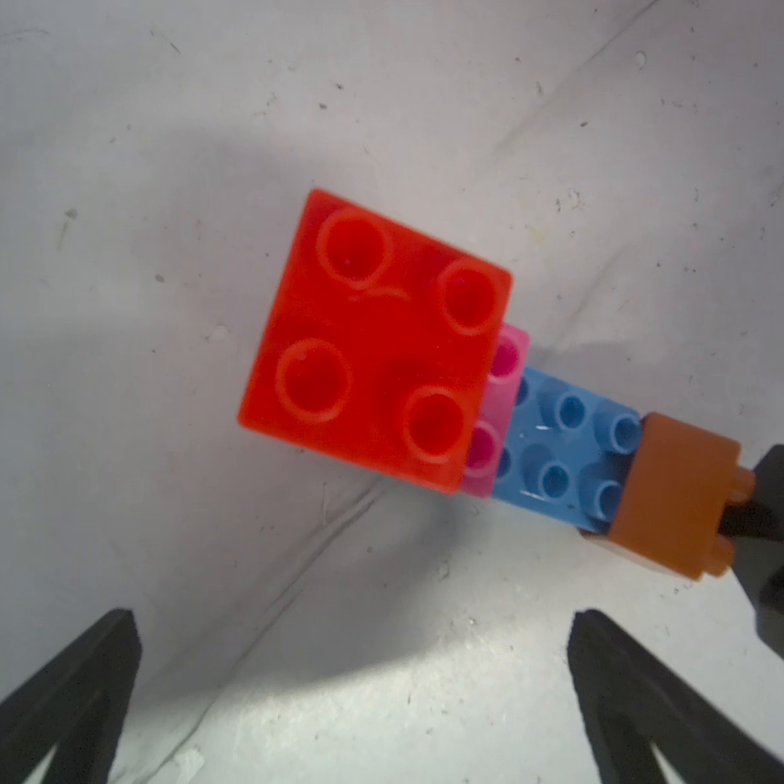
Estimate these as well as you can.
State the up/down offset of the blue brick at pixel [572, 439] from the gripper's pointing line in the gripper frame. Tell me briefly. A correction of 1.1 inches up.
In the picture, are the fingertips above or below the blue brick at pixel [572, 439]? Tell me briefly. The fingertips appear below the blue brick at pixel [572, 439] in the picture.
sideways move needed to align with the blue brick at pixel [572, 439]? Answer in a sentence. It's 2.0 inches right.
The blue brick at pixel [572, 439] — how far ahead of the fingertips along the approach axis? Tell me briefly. Estimated 1.1 inches.
